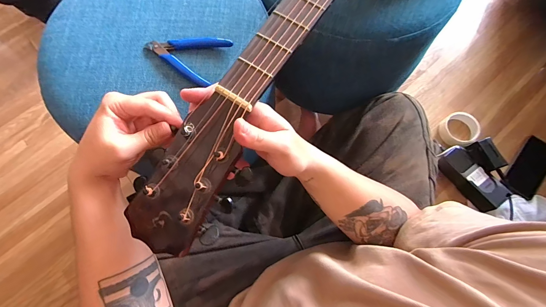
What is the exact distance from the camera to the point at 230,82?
0.291m

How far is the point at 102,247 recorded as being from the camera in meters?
0.327

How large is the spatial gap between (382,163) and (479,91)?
46.0 cm

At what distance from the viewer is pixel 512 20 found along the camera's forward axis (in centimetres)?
80.3

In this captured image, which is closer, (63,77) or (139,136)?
(139,136)

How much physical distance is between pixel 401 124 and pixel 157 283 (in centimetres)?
46.7

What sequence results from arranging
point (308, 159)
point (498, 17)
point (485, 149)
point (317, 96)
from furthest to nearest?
point (498, 17) > point (485, 149) > point (317, 96) > point (308, 159)

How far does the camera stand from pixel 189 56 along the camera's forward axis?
40.2 cm

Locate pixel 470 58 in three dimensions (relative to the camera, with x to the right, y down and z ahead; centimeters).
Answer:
(53.8, -25.8, 78.5)

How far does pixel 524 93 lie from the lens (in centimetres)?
71.7

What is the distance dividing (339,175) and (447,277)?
0.515 ft

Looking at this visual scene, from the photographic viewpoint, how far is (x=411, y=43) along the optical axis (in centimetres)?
45.4

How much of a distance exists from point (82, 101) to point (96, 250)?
0.654ft

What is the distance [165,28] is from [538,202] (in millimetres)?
851

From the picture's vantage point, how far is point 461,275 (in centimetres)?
25.1

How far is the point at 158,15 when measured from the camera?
0.422m

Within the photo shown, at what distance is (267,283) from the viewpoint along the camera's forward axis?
1.484 ft

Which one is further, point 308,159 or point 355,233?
point 355,233

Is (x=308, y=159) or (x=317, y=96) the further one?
(x=317, y=96)

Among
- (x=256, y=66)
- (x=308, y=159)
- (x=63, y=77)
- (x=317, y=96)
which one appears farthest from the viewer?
(x=317, y=96)

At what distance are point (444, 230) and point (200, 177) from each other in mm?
281

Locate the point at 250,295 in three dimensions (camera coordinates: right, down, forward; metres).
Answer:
(-0.035, 0.224, 0.454)

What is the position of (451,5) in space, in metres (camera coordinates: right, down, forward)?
(0.273, -0.226, 0.441)
